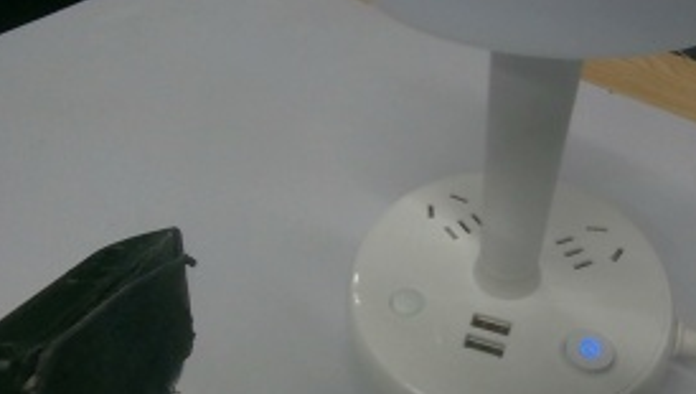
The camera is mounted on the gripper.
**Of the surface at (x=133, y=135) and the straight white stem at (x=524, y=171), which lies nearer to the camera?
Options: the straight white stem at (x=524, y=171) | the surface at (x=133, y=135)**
the straight white stem at (x=524, y=171)

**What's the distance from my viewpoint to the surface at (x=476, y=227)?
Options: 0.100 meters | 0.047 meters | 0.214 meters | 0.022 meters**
0.214 meters

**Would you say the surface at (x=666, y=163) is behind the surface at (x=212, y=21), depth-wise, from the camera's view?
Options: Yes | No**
No

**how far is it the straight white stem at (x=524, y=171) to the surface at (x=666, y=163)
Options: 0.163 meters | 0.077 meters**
0.163 meters

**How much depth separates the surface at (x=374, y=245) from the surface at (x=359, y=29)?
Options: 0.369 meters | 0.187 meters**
0.187 meters

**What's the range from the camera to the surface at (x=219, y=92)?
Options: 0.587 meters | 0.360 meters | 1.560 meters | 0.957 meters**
0.360 meters

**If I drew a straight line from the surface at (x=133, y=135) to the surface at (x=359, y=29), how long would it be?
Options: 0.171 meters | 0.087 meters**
0.171 meters

